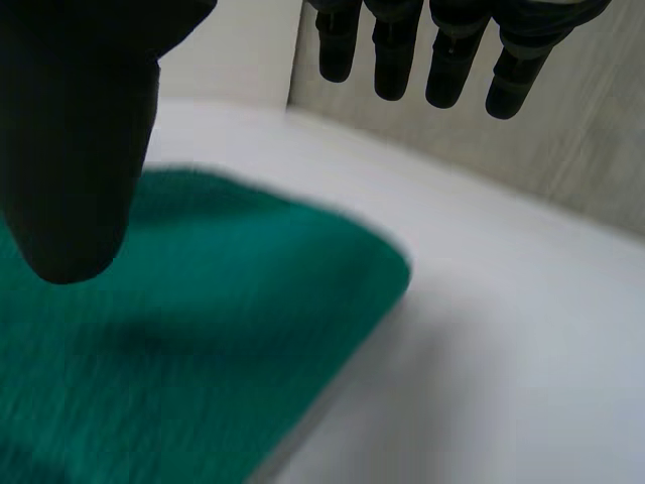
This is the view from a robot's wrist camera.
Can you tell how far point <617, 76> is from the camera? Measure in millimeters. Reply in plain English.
The distance between the lens and point <617, 76> is 488 millimeters.
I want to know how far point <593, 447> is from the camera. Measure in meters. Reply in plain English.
From the lens, point <593, 447> is about 0.198 meters away.
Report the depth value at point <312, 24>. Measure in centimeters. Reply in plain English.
Relative to the camera, point <312, 24> sits at a depth of 80.8 centimeters.
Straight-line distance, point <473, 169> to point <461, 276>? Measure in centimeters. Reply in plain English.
Straight-line distance, point <473, 169> to point <461, 276>: 34.8 centimeters.
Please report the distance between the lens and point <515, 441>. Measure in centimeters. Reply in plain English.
The z-distance from the camera to point <515, 441> is 19.1 centimeters.
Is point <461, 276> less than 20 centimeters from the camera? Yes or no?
No
